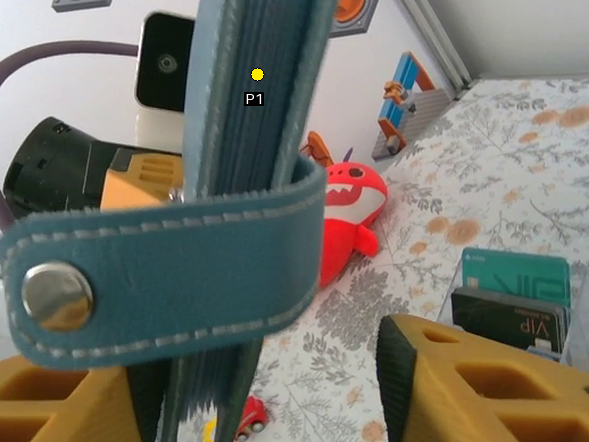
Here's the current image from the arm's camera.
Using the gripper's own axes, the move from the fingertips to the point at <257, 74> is 0.3 cm to the left, 5.5 cm up and 0.3 cm forward.
